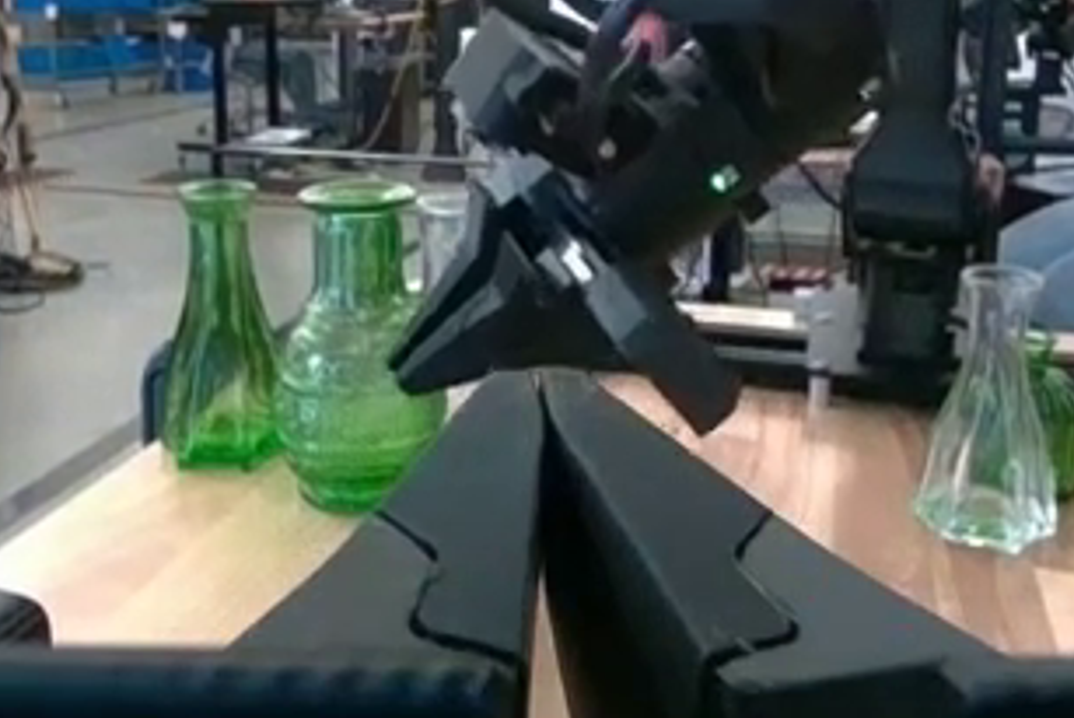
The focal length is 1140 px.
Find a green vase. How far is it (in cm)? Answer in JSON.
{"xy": [222, 376], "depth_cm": 52.9}
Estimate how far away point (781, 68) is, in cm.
35.8
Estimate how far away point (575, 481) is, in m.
0.09
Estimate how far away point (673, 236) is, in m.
0.39
